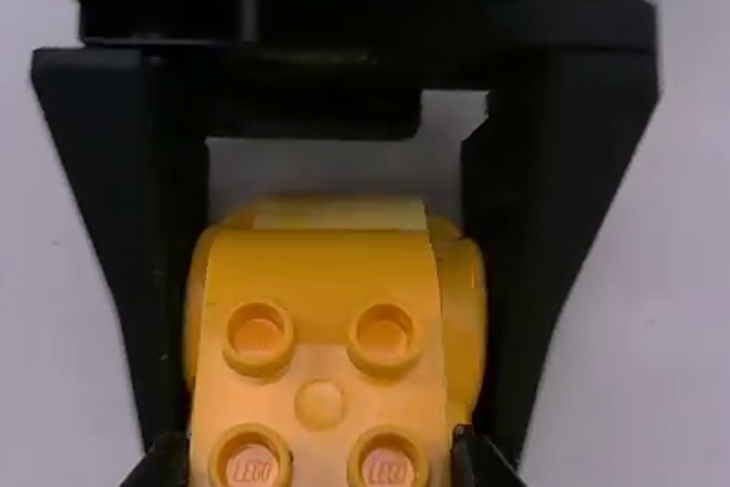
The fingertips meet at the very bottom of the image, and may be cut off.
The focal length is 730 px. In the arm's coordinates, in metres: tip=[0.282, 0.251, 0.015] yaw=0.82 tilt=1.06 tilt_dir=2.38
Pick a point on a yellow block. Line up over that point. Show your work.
Yellow block: pixel (336, 310)
Going straight down, the gripper lands at: (317, 472)
Error right in the picture: about 0.002 m
Error up in the picture: about 0.017 m
Picture right, in the arm's axes = (cos(yaw), sin(yaw)) = (cos(0.82), sin(0.82)) = (0.682, 0.731)
Picture up, in the arm's axes = (-sin(yaw), cos(yaw)) = (-0.731, 0.682)
Move = error right * picture right + error up * picture up = 0.002 * (0.682, 0.731) + 0.017 * (-0.731, 0.682) = (-0.011, 0.013) m
Goal = tip + move = (0.282, 0.251) + (-0.011, 0.013) = (0.271, 0.264) m
Length of the move = sqrt((-0.011)^2 + 0.013^2) = 0.017 m
Lined up before the move (within 0.02 m)? 0.017 < 0.02, so yes
